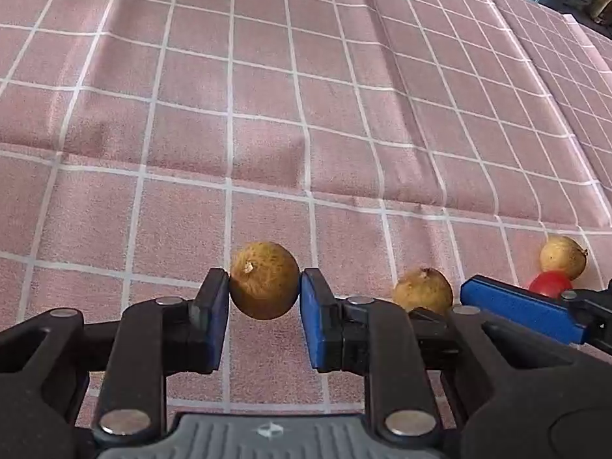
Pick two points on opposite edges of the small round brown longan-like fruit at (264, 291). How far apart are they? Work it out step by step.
Actual size: about 2.4 cm
Endpoints: (264, 241), (264, 320)
Size in the image = 320 - 241 = 79 px
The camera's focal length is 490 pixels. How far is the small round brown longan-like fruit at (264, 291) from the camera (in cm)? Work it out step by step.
Depth = focal length * actual size / size in the image = 490 * 2.4 / 79 = 14.9 cm
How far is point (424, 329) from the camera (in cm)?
9.3
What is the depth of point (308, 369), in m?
0.172
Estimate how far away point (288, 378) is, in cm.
16.7
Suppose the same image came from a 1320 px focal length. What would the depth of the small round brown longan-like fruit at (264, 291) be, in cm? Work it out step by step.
Depth = focal length * actual size / size in the image = 1320 * 2.4 / 79 = 40.1 cm
